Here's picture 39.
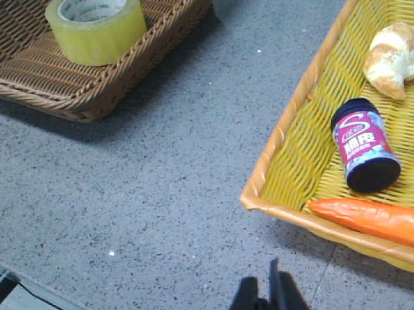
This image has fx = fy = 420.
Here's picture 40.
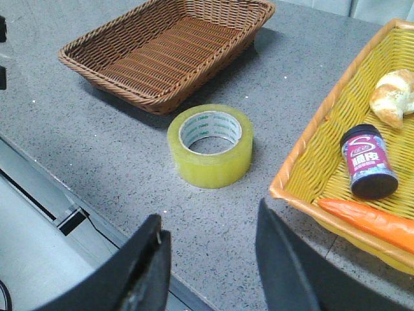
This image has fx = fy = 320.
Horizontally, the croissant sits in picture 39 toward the right.
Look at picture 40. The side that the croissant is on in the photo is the right.
